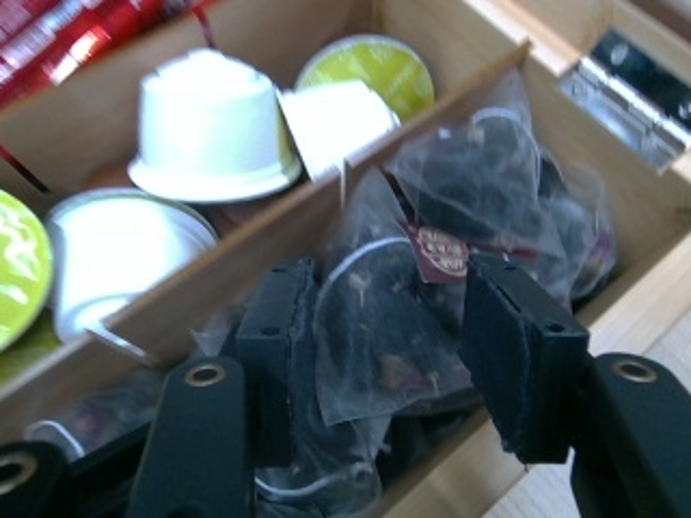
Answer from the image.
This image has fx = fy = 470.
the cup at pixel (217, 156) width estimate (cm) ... 4.1
